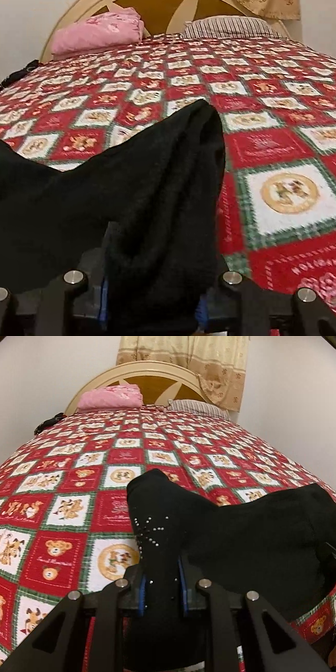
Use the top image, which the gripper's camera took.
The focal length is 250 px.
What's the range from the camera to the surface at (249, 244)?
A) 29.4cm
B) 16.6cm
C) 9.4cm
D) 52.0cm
B)
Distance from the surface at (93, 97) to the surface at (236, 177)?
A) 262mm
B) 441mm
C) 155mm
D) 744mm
B)
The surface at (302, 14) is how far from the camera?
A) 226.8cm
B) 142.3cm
B)
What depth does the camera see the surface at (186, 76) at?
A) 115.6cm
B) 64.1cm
B)
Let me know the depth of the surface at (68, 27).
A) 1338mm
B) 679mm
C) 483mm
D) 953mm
A)
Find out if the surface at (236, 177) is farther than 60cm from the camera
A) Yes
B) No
B)
